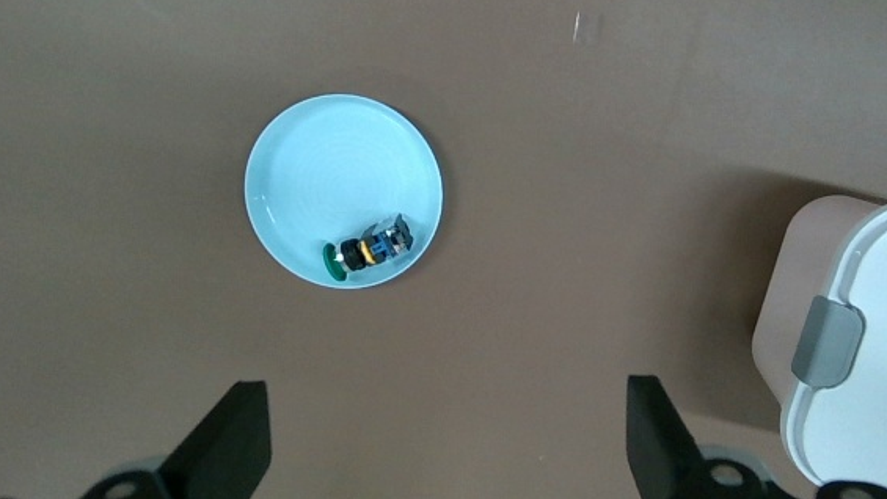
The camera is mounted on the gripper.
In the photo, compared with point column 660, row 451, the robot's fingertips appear higher.
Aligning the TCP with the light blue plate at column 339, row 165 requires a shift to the left.
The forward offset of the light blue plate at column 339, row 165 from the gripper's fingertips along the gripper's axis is 417 mm.
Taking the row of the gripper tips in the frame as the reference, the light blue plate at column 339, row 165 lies above it.
